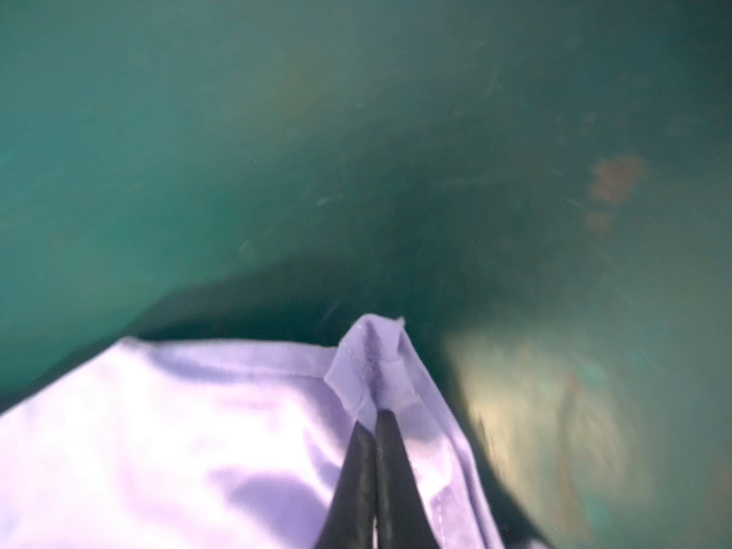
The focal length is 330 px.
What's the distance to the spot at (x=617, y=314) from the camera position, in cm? About 10.5 centimetres.
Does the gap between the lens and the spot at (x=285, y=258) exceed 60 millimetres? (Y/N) Y.
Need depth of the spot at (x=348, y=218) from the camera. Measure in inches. About 4.5 inches.
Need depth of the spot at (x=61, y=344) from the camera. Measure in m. About 0.144 metres.
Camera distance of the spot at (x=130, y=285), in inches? About 5.3 inches.
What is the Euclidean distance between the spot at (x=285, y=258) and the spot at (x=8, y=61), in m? About 0.134 metres.
